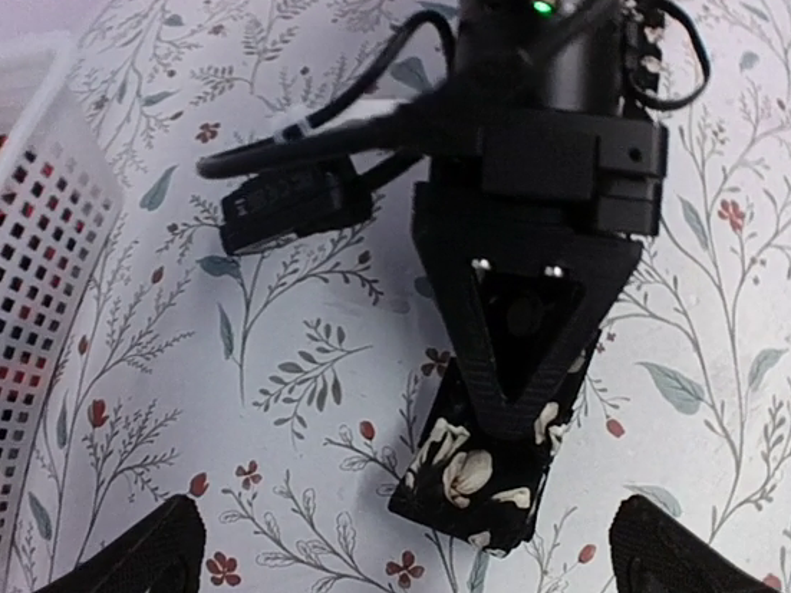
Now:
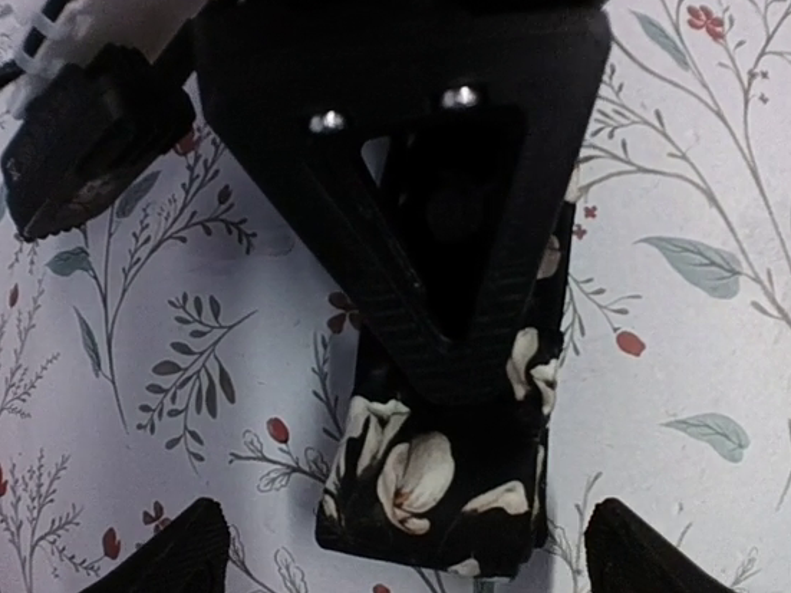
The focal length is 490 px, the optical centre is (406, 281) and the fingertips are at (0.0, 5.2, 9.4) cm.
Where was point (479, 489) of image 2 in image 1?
[504, 487]
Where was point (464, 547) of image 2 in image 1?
[485, 522]
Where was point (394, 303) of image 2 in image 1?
[482, 368]
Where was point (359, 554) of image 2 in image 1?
[412, 519]
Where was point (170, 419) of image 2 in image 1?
[283, 404]
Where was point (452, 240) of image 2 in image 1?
[520, 334]
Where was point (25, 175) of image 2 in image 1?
[251, 215]
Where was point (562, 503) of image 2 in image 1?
[545, 520]
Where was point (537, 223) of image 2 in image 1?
[576, 343]
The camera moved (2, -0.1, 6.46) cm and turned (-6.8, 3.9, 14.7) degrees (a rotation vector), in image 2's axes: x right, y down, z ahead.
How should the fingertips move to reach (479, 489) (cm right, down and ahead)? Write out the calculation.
In image 1: (504, 487)
Lens distortion: large, but it mostly cancels out here
Corrected for the turn = (504, 487) rotated by (6.8, -3.9, -14.7) degrees = (506, 394)
Parallax in y = 394 - 489 = -95 px
Pixels from centre = 394 - 281 = 113 px
Depth = (focal length · move down - pixels from centre · move ahead) / parallax = (490 · (-0.1) - 113 · 6.46) / (-95) = (-49 - 729.98) / (-95) = -778.98 / (-95) = 8.2 cm
Right of the camera ≈ 1.3 cm
Down from the camera ≈ 3.7 cm
From the fingertips = (right, down, depth) - fingertips = (1.3, 3.7, 8.2) - (0.0, 5.2, 9.4) = (1.3, -1.5, -1.2) cm
Would closing now pinch that exact spot? no
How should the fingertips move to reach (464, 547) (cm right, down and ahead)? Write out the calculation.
In image 1: (485, 522)
Lens distortion: large, but it mostly cancels out here
Corrected for the turn = (485, 522) rotated by (6.8, -3.9, -14.7) degrees = (496, 430)
Parallax in y = 430 - 547 = -117 px
Pixels from centre = 430 - 281 = 149 px
Depth = (focal length · move down - pixels from centre · move ahead) / parallax = (490 · (-0.1) - 149 · 6.46) / (-117) = (-49 - 962.54) / (-117) = -1011.54 / (-117) = 8.6 cm
Right of the camera ≈ 1.1 cm
Down from the camera ≈ 5.2 cm
From the fingertips = (right, down, depth) - fingertips = (1.1, 5.2, 8.6) - (0.0, 5.2, 9.4) = (1.1, 0.0, -0.8) cm
Would closing now pinch that exact spot? yes
